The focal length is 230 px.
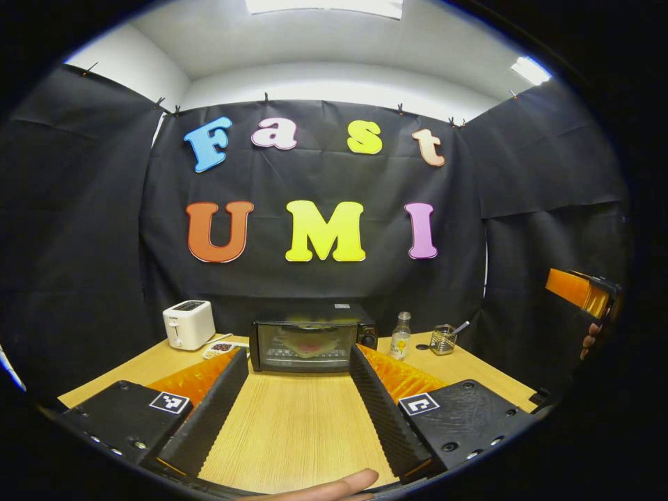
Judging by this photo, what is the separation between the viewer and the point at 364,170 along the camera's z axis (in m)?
0.958

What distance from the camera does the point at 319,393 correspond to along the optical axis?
0.465 meters

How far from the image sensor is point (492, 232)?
0.866 meters

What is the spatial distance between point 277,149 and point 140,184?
66.6 cm

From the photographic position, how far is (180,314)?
21.77 inches

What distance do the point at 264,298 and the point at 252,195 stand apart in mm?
504

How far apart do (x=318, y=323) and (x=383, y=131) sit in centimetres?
104.2

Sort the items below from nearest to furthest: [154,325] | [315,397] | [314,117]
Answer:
[315,397]
[154,325]
[314,117]

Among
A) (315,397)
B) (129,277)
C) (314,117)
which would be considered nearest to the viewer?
(315,397)

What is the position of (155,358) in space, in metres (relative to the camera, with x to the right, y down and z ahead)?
(-0.567, 0.406, 0.466)

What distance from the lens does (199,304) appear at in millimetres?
701

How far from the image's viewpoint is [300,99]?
3.005ft

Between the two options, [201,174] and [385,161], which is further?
[385,161]

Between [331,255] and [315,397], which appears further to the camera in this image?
[331,255]

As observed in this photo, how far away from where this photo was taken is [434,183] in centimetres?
95.0

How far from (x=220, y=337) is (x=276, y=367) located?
36.1 centimetres

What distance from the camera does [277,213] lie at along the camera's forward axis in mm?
907

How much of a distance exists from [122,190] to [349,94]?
1300 mm

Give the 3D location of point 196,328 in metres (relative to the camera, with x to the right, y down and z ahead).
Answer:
(-0.448, 0.299, 0.592)

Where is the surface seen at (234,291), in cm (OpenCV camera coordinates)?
(-41.1, 19.3, 84.1)

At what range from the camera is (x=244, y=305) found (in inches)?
33.33

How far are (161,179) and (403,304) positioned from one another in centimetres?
130.8
